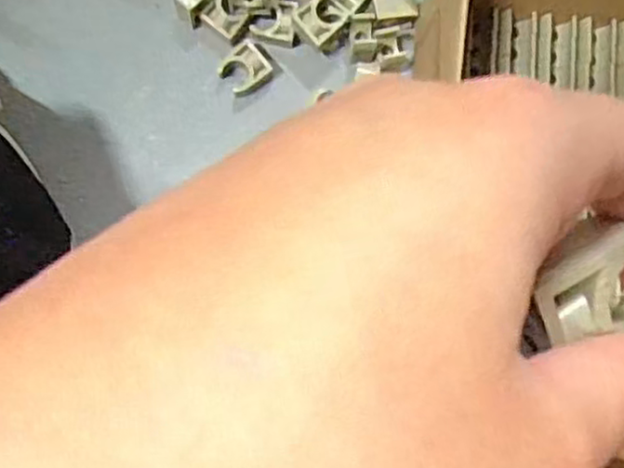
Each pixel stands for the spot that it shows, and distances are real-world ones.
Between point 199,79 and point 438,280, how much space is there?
42.0 centimetres

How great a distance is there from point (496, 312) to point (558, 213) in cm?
1.9

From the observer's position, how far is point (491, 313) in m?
0.08

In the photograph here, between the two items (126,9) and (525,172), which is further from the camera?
(126,9)

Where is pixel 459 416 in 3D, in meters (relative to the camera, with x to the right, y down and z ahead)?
(0.016, 0.019, 0.072)

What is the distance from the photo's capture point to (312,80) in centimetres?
47.5

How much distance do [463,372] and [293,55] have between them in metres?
0.42

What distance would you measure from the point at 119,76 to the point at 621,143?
16.45 inches

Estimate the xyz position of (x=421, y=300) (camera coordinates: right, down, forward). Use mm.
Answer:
(12, 7, 72)

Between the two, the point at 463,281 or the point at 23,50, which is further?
the point at 23,50

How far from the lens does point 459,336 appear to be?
2.91 inches

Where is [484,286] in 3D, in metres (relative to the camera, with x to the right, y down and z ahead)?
(0.020, 0.006, 0.078)

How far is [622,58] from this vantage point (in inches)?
18.00

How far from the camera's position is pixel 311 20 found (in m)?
0.45

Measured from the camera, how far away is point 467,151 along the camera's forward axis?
84 millimetres

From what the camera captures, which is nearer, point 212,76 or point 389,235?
point 389,235

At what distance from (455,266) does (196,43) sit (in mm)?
425

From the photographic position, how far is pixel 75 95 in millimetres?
467

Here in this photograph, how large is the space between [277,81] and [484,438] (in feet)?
1.38

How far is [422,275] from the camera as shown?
0.07 metres

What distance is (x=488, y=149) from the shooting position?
85mm
